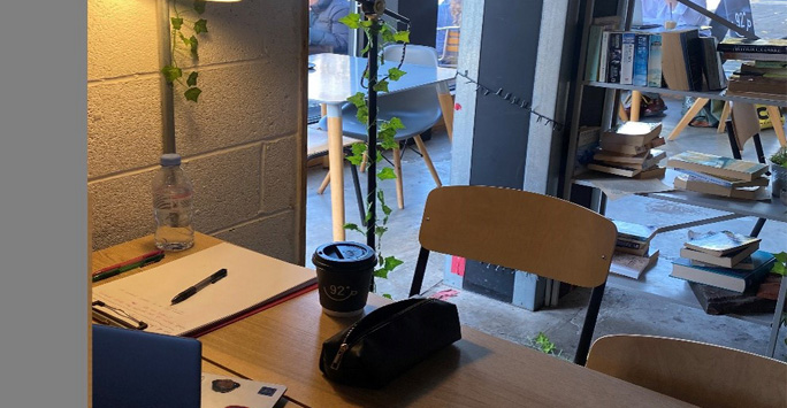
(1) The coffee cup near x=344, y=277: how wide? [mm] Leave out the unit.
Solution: 77
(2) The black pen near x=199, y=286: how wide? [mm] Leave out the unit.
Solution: 11
